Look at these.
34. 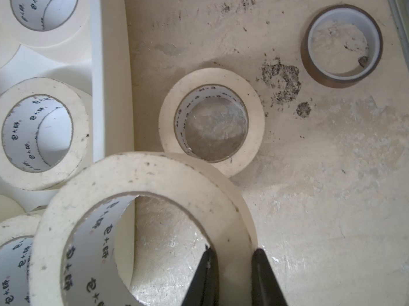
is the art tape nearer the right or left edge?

right

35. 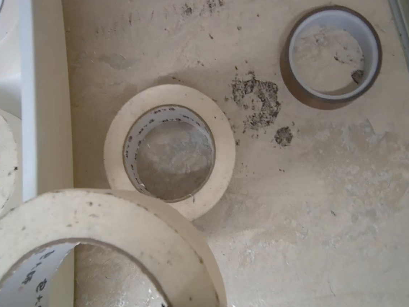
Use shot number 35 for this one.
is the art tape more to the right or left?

right

